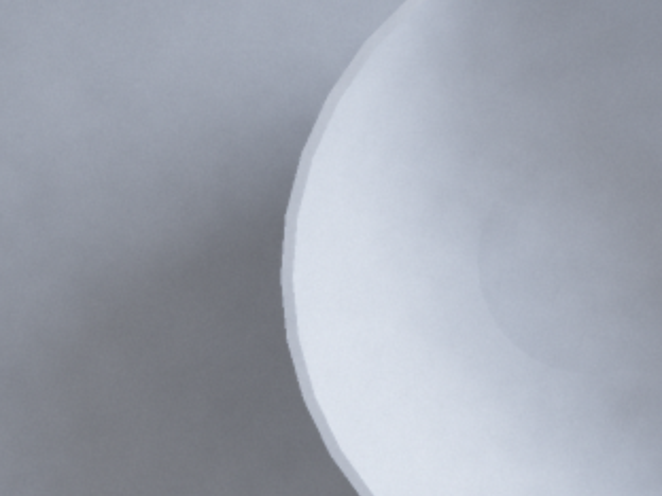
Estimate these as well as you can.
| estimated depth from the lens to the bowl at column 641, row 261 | 256 millimetres |
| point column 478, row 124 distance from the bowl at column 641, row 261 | 69 millimetres |
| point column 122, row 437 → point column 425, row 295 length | 110 millimetres |
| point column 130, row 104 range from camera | 272 millimetres |
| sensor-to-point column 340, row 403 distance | 222 millimetres |
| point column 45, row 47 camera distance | 273 millimetres |
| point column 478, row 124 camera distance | 251 millimetres |
